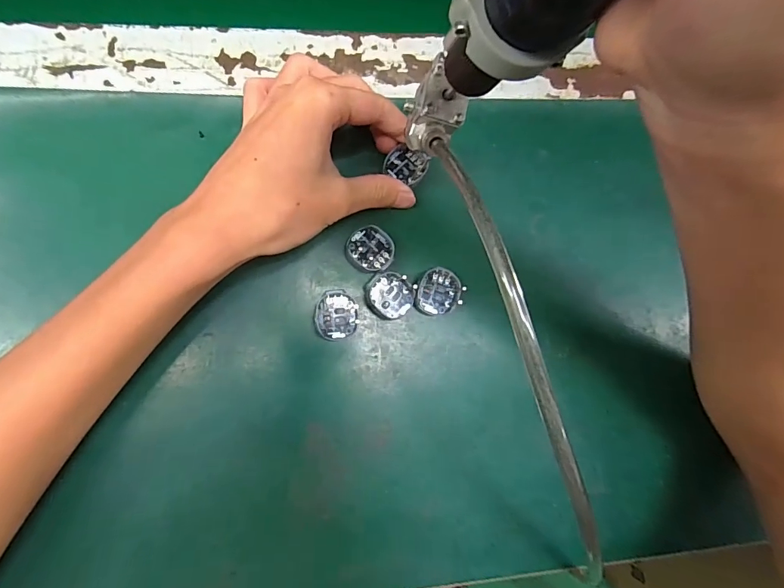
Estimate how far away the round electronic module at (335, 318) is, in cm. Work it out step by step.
Opposite edges: (335, 290), (335, 340)
Real size: about 3.0 cm
Size in the image = 340 - 290 = 50 px
Focal length: about 420 px
Distance from the camera = focal length * real size / size in the image = 420 * 3.0 / 50 = 25.2 cm
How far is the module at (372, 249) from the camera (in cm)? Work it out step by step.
Opposite edges: (344, 249), (394, 249)
Real size: about 3.0 cm
Size in the image = 394 - 344 = 50 px
Distance from the camera = focal length * real size / size in the image = 420 * 3.0 / 50 = 25.2 cm
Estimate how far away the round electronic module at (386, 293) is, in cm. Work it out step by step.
Opposite edges: (364, 296), (414, 296)
Real size: about 3.0 cm
Size in the image = 414 - 364 = 50 px
Distance from the camera = focal length * real size / size in the image = 420 * 3.0 / 50 = 25.2 cm
